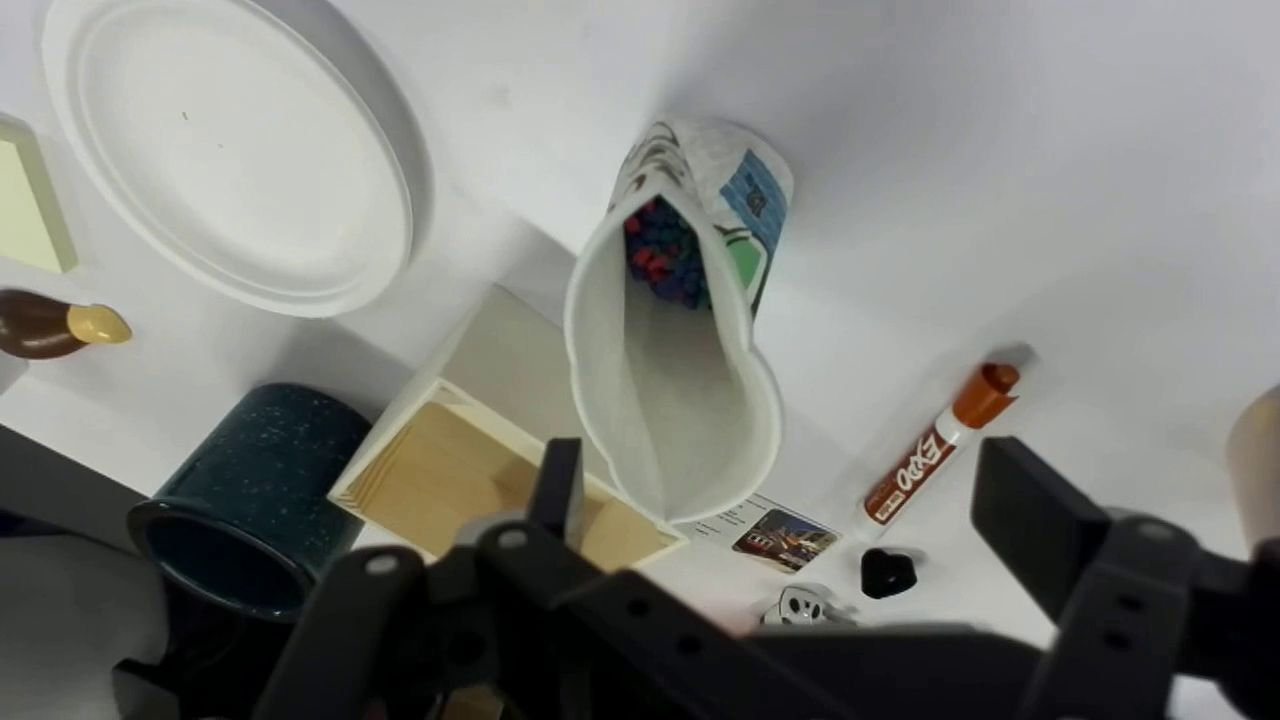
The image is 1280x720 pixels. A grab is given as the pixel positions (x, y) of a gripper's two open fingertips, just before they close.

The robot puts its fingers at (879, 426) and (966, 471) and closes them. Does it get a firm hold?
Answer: Yes

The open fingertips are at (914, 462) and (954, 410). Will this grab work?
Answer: No

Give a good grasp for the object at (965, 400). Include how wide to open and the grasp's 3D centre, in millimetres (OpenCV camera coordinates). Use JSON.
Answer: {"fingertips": [[895, 422], [971, 452]], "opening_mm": 37, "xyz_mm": [129, 33, 329]}

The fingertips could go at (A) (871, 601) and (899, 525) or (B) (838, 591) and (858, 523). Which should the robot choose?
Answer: A

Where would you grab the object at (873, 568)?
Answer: [[841, 563], [936, 569]]

